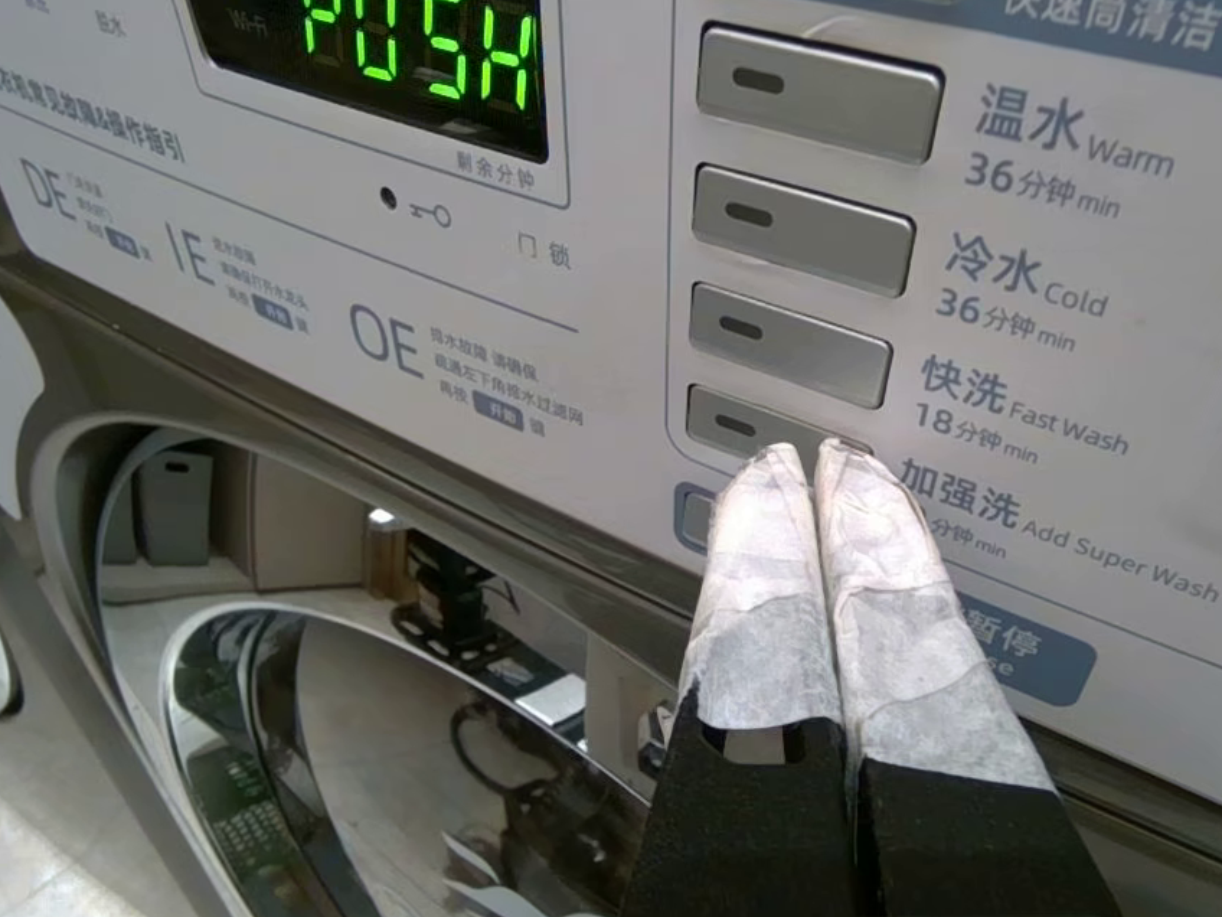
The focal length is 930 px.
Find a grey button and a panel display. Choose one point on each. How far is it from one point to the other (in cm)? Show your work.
Grey button: at (760, 335), depth ≈ 15.1 cm
Panel display: at (420, 54), depth ≈ 15.4 cm
Gap across the image ≈ 7.4 cm
Depth gap = 15.4 − 15.1 = 0.3 cm
Distance = √(gap across the image² + depth gap²) = √(7.4² + 0.3²) = 7.4 cm
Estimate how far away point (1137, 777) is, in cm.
16.2
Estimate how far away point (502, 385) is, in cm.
18.8
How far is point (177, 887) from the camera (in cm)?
80.4
